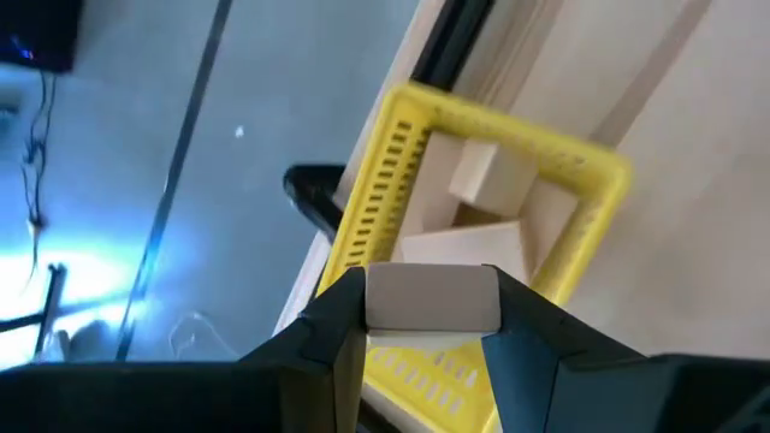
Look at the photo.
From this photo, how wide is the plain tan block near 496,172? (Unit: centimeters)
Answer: 3.9 centimeters.
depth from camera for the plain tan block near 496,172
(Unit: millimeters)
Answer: 192 millimeters.
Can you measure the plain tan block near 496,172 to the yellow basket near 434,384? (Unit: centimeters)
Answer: 12.1 centimeters.
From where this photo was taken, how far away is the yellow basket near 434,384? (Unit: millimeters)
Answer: 218 millimeters.
